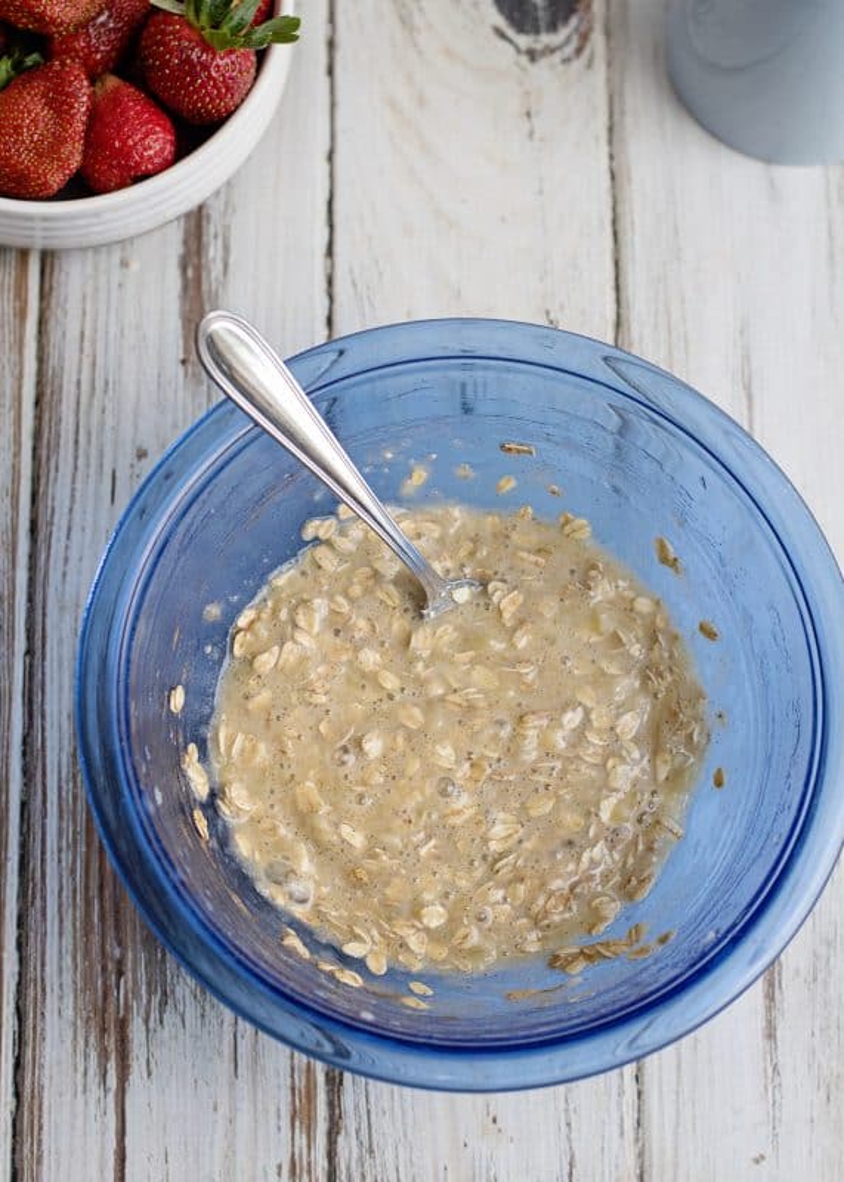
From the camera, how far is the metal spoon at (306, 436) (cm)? 64.0 centimeters, roughly.
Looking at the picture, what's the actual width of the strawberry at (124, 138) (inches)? Best guess: 1.3 inches.
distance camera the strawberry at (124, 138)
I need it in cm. I'd estimate 70.0 centimeters.
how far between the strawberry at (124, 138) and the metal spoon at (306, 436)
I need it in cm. About 12.7 centimeters, straight-line.
